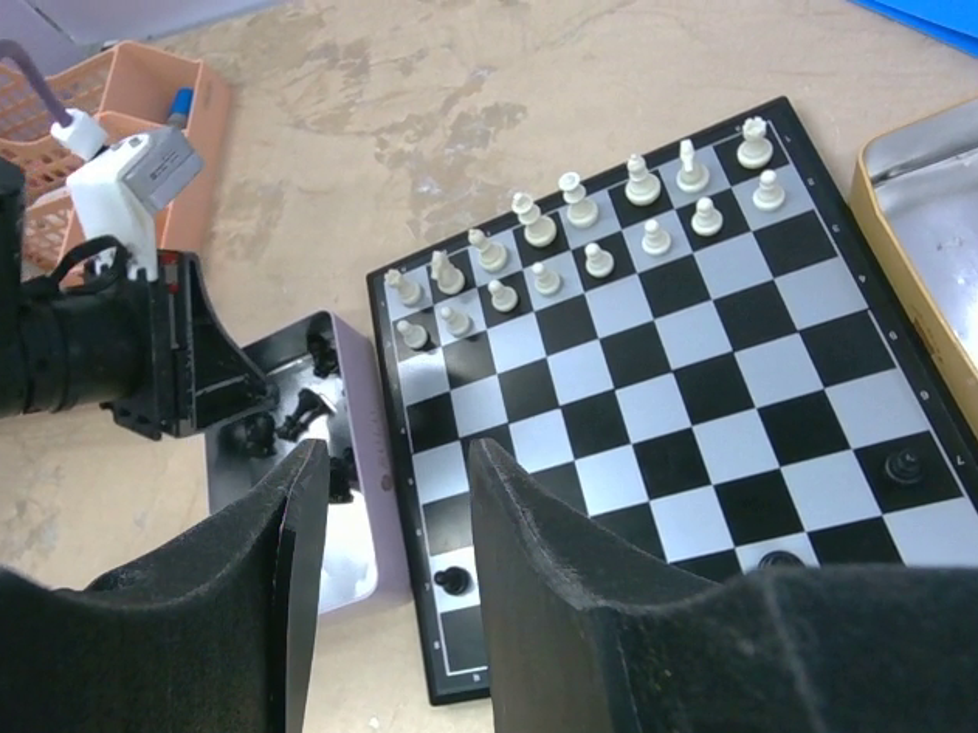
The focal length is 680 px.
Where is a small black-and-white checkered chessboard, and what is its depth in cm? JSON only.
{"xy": [704, 391], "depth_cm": 34.8}
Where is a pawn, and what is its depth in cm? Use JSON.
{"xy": [704, 223], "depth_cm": 37.1}
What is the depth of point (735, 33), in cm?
42.7
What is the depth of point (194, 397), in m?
0.36
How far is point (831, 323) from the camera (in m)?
0.33
